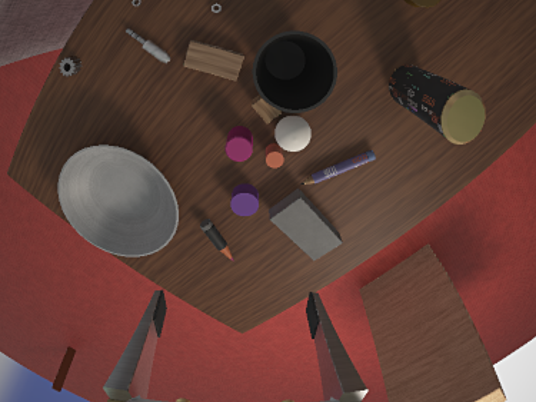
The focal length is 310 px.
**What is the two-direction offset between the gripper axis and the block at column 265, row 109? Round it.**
I'd say 1 inch to the right and 2 inches up.

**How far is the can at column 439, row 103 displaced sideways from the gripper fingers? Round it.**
It's 7 inches to the right.

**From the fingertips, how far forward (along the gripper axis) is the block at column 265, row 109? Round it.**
9 inches ahead.

